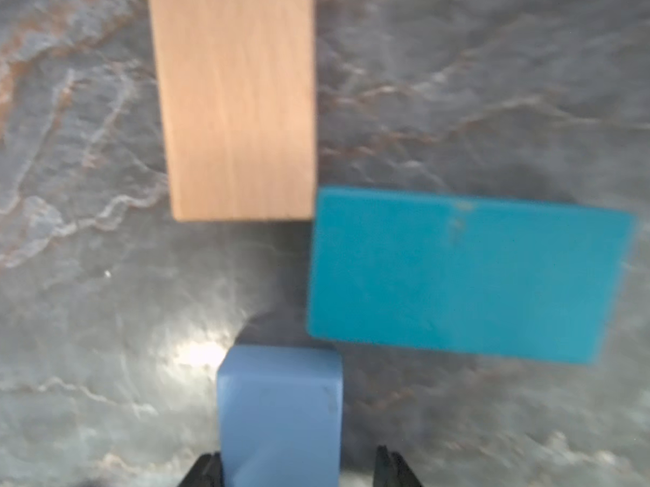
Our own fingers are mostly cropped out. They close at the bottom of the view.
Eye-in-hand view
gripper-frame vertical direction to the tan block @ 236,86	Go up.
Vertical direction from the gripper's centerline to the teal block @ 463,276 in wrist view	Up.
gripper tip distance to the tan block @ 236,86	9 centimetres.
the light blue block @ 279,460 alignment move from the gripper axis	Left by 0 centimetres; up by 1 centimetre.
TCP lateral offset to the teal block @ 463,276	Right by 3 centimetres.
